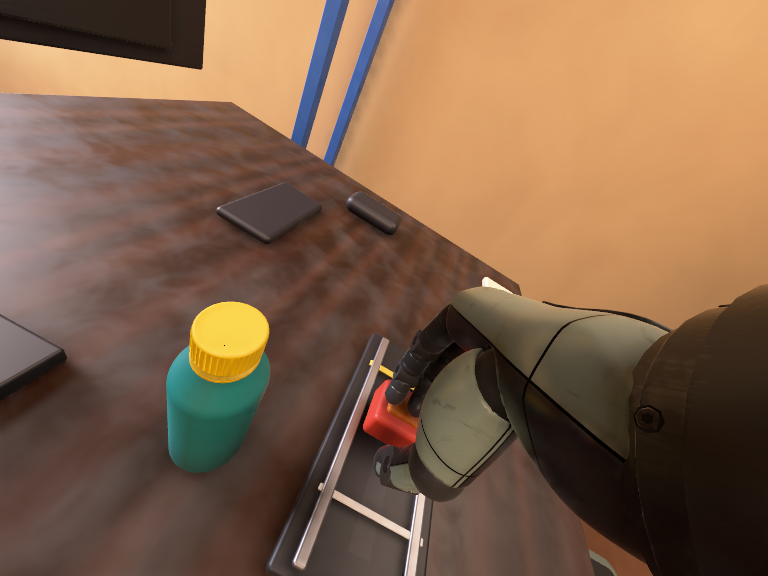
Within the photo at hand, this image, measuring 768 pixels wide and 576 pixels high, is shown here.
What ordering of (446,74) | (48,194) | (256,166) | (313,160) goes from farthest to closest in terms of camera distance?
(446,74) > (313,160) > (256,166) > (48,194)

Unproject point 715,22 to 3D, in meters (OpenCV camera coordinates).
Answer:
(0.703, -0.563, 0.577)

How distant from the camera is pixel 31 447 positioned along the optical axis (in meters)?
0.135

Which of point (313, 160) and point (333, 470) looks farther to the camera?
point (313, 160)

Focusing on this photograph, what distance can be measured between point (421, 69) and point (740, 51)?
27.28 inches

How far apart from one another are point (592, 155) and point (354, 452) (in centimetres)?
94.6

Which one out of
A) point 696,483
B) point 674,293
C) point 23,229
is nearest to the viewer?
point 696,483

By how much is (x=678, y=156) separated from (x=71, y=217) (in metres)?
1.162

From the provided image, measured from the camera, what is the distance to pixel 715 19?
575 mm

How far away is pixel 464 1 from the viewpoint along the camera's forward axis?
65.9 centimetres

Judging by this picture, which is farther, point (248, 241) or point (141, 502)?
point (248, 241)

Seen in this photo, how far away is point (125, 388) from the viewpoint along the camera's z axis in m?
0.167

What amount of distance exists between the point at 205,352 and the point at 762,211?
4.089ft

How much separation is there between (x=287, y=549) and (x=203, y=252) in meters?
0.245

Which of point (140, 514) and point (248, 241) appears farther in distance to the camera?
point (248, 241)

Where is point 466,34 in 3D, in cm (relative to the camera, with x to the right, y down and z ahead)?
(20.9, -64.2, 68.9)

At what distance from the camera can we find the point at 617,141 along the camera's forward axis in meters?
0.719

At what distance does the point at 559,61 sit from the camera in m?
0.670

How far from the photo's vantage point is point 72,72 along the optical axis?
1034 mm

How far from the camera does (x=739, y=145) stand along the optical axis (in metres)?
0.663

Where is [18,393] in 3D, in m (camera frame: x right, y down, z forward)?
(-0.195, 0.056, 0.145)

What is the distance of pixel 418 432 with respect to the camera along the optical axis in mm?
99

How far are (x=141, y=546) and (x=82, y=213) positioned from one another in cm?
25.8
